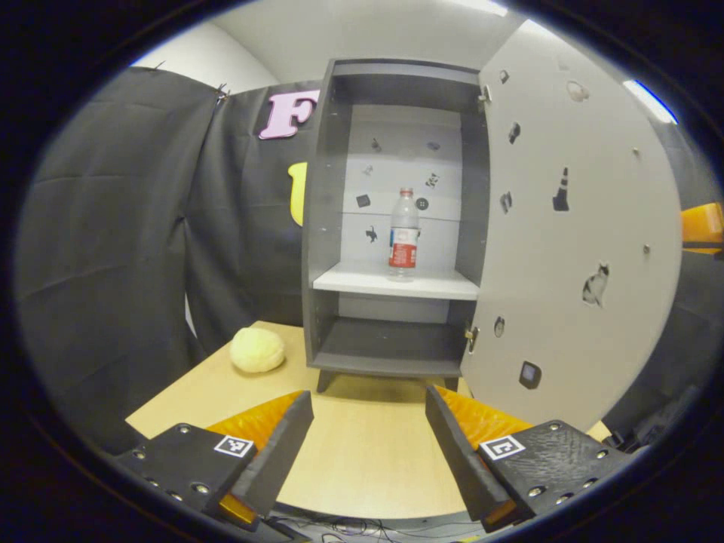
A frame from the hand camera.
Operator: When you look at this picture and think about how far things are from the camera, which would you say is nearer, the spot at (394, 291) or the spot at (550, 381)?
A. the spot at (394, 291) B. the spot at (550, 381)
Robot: B
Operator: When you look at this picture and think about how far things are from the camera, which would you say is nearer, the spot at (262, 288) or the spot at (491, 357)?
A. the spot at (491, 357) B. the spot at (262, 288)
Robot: A
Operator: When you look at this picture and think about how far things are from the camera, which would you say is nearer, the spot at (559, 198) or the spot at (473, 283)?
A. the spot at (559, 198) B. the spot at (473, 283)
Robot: A
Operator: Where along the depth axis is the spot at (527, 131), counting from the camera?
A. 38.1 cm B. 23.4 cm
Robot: B
